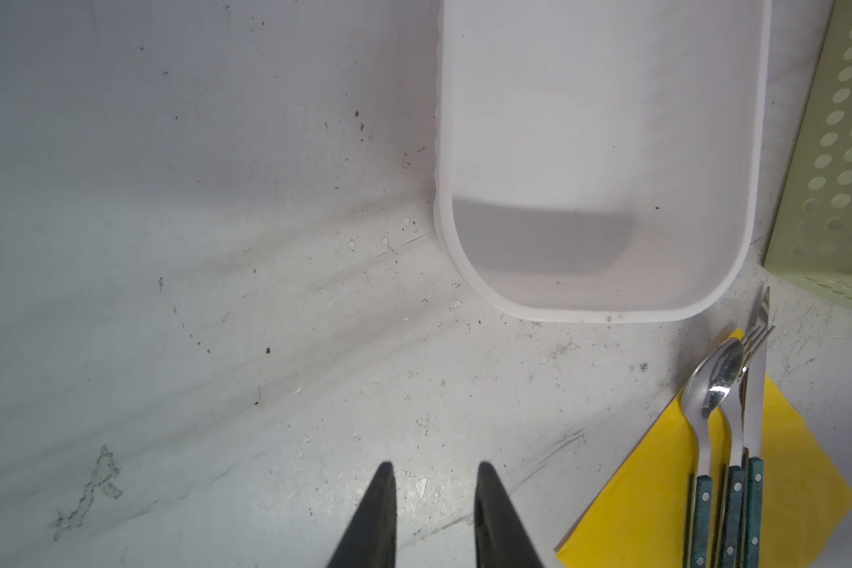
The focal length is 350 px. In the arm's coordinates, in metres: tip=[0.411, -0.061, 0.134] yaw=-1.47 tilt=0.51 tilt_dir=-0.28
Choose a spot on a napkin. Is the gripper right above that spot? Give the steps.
Napkin: at (646, 511)
Going straight down, the gripper lands at: (395, 376)
Gap right in the picture: about 0.179 m
Gap up in the picture: about -0.102 m
Picture right, in the arm's axes = (cos(yaw), sin(yaw)) = (cos(-1.47), sin(-1.47)) = (0.101, -0.995)
Picture up, in the arm's axes = (-sin(yaw), cos(yaw)) = (0.995, 0.101)
Move = gap right * picture right + gap up * picture up = 0.179 * (0.101, -0.995) + (-0.102) * (0.995, 0.101) = (-0.083, -0.188) m
Goal = tip + move = (0.411, -0.061) + (-0.083, -0.188) = (0.328, -0.249) m
Distance to move = sqrt((-0.083)^2 + (-0.188)^2) = 0.206 m
Lined up (within 0.02 m)? 0.206 >= 0.02, so no
